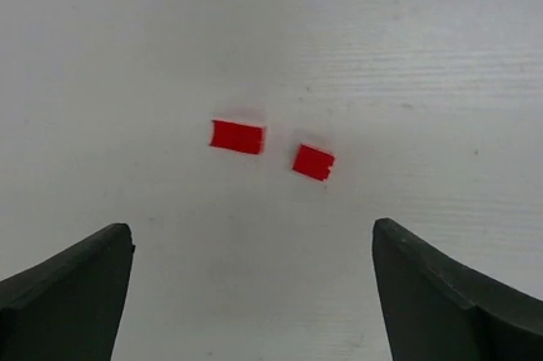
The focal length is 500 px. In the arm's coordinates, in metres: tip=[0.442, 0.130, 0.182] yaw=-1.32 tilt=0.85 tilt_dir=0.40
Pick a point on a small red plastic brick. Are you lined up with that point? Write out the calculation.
Small red plastic brick: at (312, 162)
Going straight down, the gripper lands at: (302, 188)
Gap right in the picture: about 0.007 m
Gap up in the picture: about 0.016 m
Picture right, in the arm's axes = (cos(yaw), sin(yaw)) = (cos(-1.32), sin(-1.32)) = (0.248, -0.969)
Picture up, in the arm's axes = (-sin(yaw), cos(yaw)) = (0.969, 0.248)
Move = gap right * picture right + gap up * picture up = 0.007 * (0.248, -0.969) + 0.016 * (0.969, 0.248) = (0.017, -0.003) m
Target = tip + move = (0.442, 0.130) + (0.017, -0.003) = (0.459, 0.127) m
Length of the move = sqrt(0.017^2 + (-0.003)^2) = 0.017 m
Lined up (within 0.02 m)? 0.017 < 0.02, so yes
